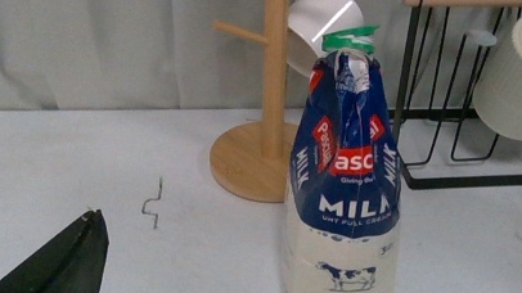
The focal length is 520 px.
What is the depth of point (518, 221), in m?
0.468
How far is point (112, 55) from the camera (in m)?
0.565
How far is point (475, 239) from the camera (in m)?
0.448
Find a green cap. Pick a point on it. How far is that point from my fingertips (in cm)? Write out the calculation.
Where the fingertips would meet: at (305, 216), depth ≈ 10.2 cm
Green cap: at (359, 39), depth ≈ 29.3 cm
Ahead = object depth - fingertip depth = 29.3 - 10.2 = 19.1 cm
Right of the fingertips ≈ 4.7 cm
Down from the fingertips ≈ -6.1 cm
Straight-line distance = sqrt(ahead^2 + right^2 + down^2) = sqrt(19.1^2 + 4.7^2 + (-6.1)^2) = 20.6 cm
